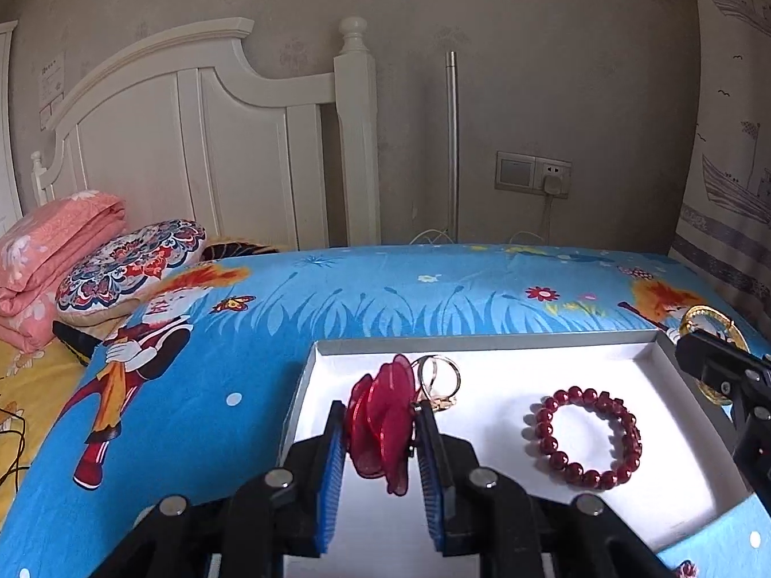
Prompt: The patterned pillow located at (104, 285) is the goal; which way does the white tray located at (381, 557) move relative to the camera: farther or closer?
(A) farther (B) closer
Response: (A) farther

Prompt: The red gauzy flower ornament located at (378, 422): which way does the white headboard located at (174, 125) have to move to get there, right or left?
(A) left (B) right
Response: (B) right

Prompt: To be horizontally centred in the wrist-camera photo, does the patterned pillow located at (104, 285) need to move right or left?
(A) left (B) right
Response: (B) right

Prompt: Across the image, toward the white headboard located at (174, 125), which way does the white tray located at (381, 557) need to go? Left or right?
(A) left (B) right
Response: (A) left

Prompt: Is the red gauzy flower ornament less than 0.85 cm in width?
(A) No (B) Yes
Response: (A) No

